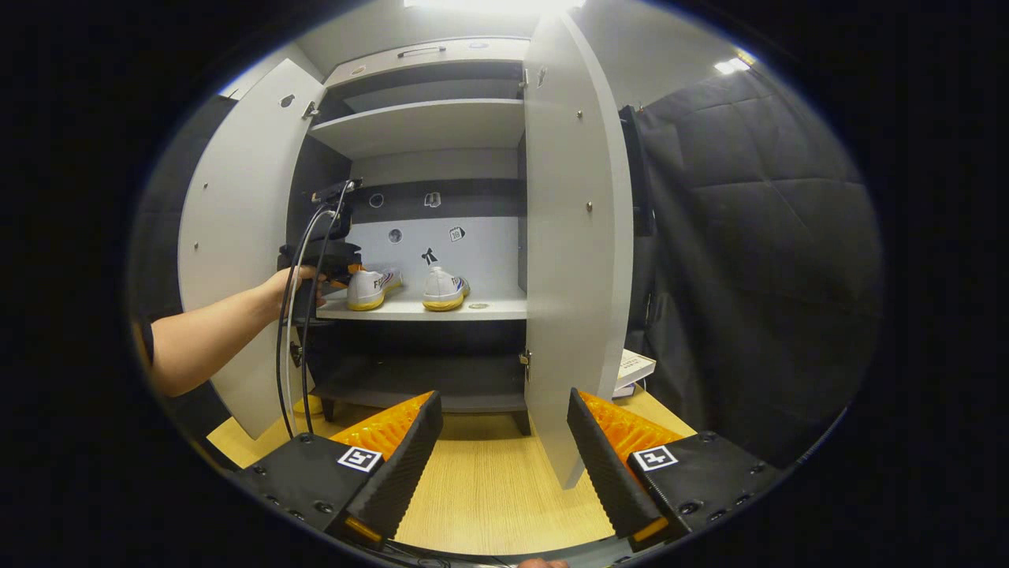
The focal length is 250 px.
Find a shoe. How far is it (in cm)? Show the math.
Pixel: (446, 289)
Endpoints: (426, 285), (463, 298)
Apparent span = sqrt((463 - 426)^2 + (298 - 285)^2) = 39 px
Real span ≈ 6.5 cm
Distance = focal length * real span / apparent span = 250 * 6.5 / 39 = 41.7 cm
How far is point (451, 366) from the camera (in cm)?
56.4
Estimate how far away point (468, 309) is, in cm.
42.5
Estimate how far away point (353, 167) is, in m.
0.550
